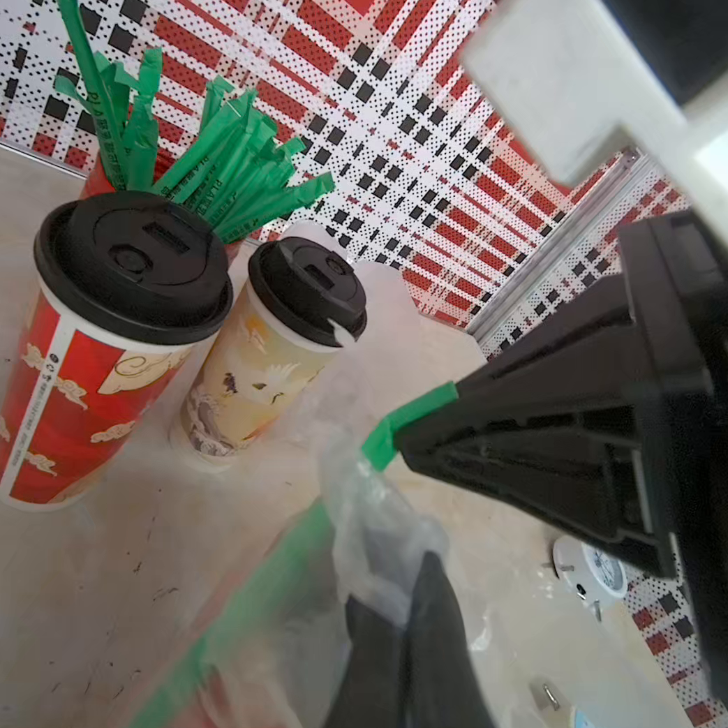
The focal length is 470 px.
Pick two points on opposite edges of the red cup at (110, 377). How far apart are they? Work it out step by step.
Actual size ≈ 17.7 cm
Opposite edges: (86, 490), (149, 194)
Size in pixels = sqrt((149 - 86)^2 + (490 - 194)^2) = 303 px
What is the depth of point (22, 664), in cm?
23.7
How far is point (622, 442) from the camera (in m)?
0.103
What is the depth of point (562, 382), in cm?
11.2
